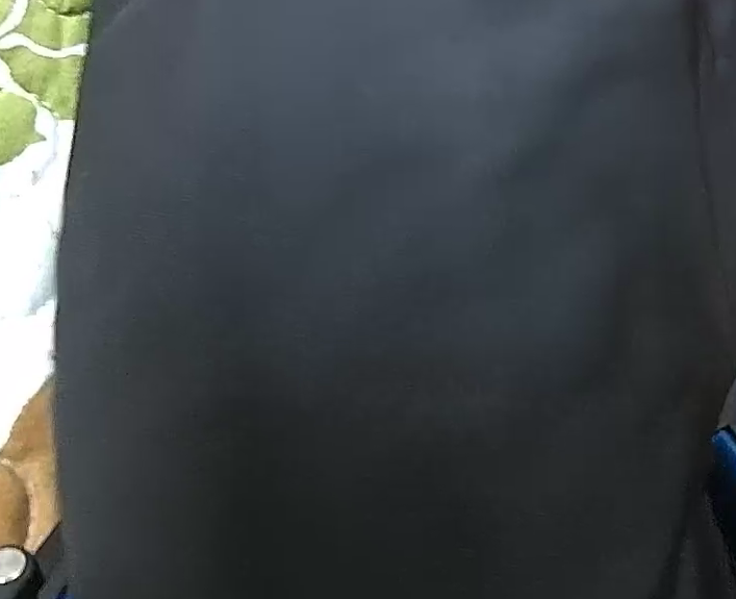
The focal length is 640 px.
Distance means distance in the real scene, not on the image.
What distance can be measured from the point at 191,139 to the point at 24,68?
0.057 m

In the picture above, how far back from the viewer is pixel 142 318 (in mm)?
78

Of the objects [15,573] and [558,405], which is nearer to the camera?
[15,573]

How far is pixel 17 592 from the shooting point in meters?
0.070

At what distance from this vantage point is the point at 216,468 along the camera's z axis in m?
0.076

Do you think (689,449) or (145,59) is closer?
(145,59)

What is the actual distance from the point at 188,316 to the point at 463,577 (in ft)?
0.172

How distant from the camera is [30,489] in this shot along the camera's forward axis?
0.088 meters

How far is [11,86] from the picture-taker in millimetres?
105

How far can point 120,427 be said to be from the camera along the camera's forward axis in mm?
76

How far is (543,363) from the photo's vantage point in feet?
0.302

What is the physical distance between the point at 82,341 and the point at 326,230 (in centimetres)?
3.6

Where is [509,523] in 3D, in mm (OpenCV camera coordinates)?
(20, 33, 89)

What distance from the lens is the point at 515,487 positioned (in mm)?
90

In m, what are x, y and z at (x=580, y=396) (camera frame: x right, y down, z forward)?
(0.033, 0.015, 0.095)

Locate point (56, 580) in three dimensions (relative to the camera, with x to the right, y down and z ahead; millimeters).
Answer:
(-44, 39, 75)

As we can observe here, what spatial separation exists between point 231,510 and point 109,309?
30 millimetres

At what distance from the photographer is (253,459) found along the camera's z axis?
77 mm

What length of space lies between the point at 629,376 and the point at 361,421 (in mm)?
48

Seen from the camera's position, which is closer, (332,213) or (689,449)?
(332,213)

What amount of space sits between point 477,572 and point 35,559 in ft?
0.211
